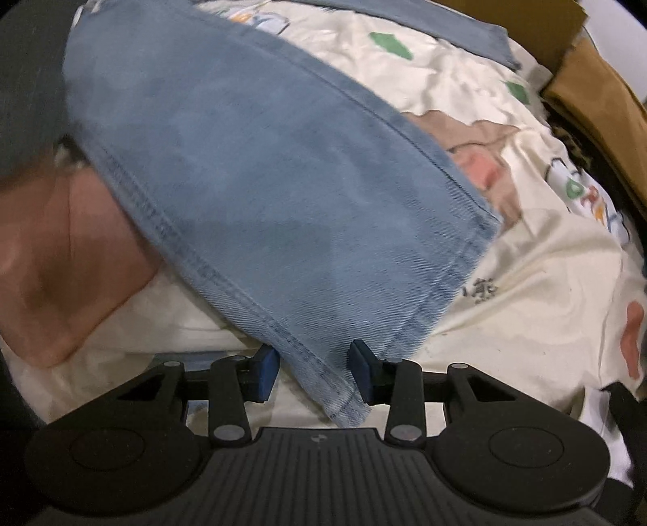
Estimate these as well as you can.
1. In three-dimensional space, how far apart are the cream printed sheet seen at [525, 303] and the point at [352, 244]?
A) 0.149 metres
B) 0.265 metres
A
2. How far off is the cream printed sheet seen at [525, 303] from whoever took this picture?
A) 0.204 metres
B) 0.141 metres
A
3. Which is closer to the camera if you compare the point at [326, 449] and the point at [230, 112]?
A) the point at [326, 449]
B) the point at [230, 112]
A
